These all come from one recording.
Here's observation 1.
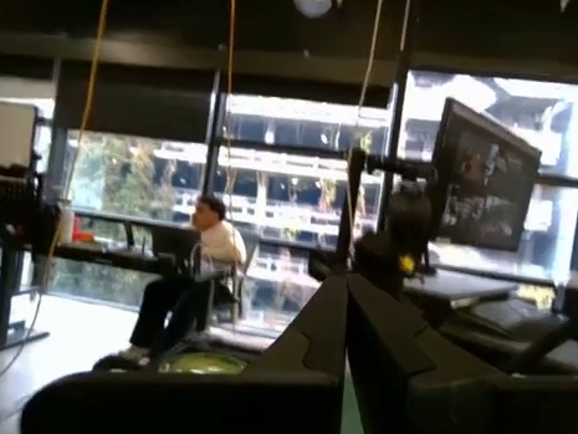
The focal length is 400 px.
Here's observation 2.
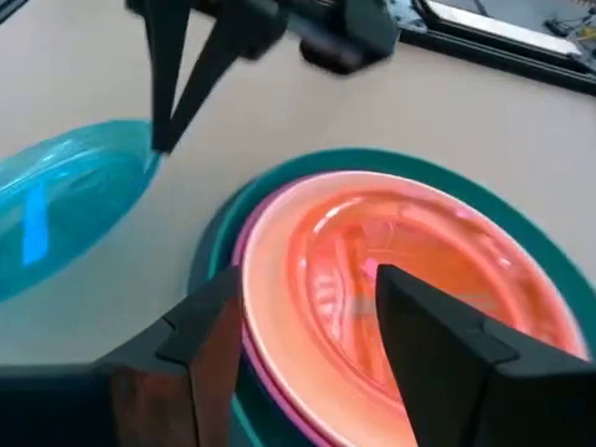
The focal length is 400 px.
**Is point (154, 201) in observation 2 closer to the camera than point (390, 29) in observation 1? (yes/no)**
yes

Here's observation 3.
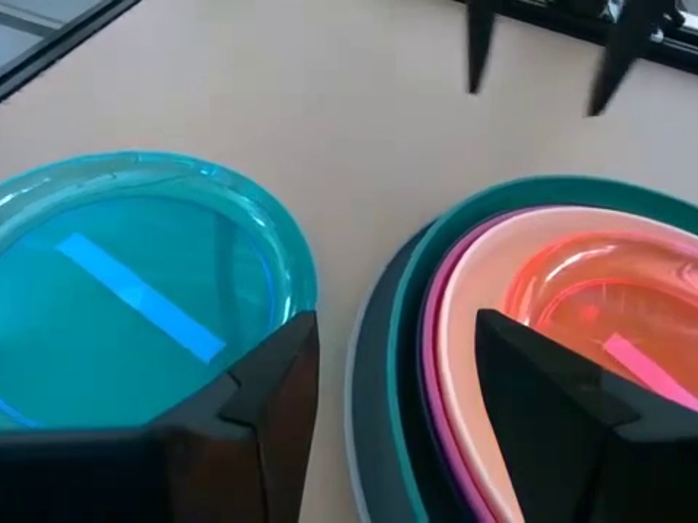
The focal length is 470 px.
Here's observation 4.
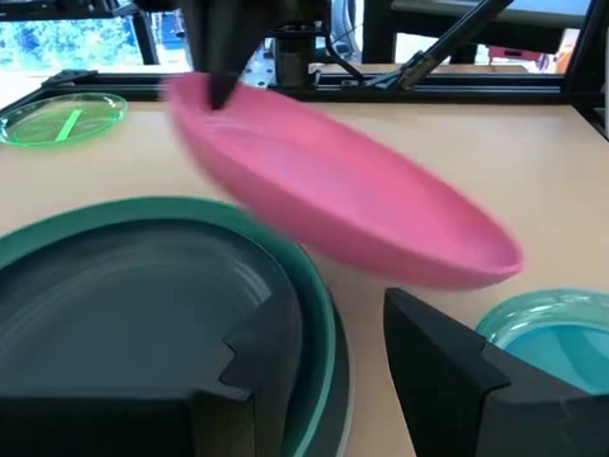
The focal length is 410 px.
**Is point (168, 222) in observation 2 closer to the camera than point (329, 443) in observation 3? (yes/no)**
no

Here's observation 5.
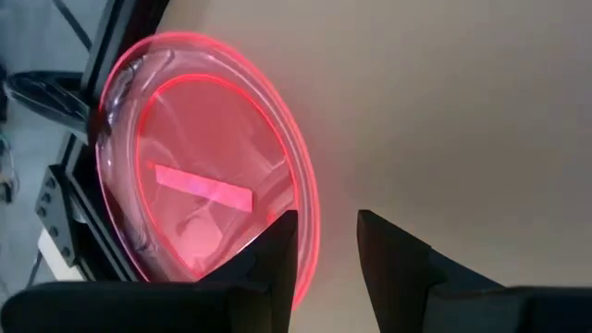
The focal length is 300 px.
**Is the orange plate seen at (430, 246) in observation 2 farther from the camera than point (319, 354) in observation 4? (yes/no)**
yes

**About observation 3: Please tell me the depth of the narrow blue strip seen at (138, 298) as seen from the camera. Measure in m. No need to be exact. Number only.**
0.2

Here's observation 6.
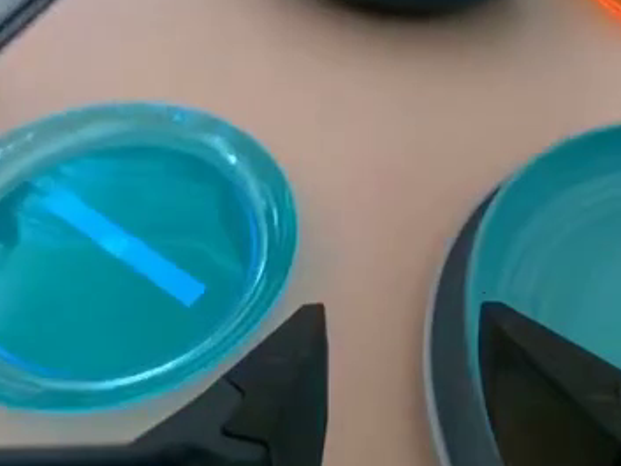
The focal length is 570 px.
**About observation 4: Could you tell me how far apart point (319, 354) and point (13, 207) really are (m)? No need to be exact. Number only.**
0.3

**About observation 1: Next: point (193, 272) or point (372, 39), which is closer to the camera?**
point (193, 272)

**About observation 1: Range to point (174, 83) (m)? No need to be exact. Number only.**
3.4

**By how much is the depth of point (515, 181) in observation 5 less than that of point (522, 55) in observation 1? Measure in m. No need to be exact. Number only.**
2.9

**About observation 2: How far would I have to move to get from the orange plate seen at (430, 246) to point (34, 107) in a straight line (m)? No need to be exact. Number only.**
0.3

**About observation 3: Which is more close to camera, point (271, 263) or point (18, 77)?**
point (271, 263)

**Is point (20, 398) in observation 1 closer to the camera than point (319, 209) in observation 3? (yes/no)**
no

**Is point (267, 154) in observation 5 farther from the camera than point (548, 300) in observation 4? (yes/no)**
no

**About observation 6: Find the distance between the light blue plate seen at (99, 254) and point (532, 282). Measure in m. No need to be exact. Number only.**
0.2

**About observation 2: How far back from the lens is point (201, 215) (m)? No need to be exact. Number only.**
0.3

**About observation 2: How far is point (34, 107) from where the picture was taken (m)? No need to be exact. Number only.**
0.3

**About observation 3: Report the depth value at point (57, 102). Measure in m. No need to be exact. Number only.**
0.3

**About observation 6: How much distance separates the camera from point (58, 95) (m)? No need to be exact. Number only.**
0.3

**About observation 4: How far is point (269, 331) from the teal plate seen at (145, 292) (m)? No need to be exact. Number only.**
0.2

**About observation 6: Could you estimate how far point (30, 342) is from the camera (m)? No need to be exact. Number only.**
0.2

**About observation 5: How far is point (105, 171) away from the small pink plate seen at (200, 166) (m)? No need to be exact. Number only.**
0.1

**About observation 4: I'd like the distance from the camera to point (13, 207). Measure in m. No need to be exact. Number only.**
0.4

